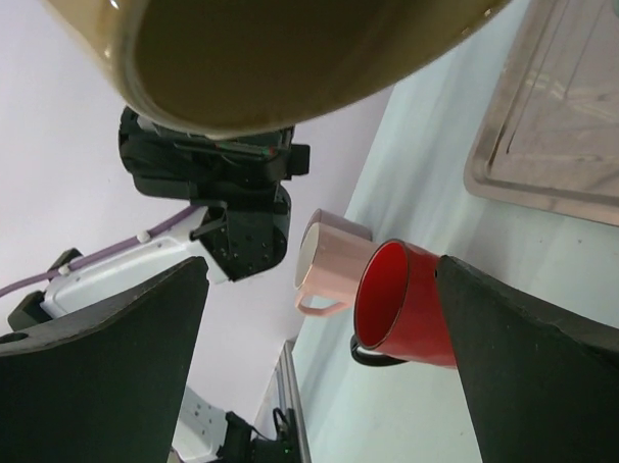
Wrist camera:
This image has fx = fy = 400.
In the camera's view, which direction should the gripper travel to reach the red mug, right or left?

right

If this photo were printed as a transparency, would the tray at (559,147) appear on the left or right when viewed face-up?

right

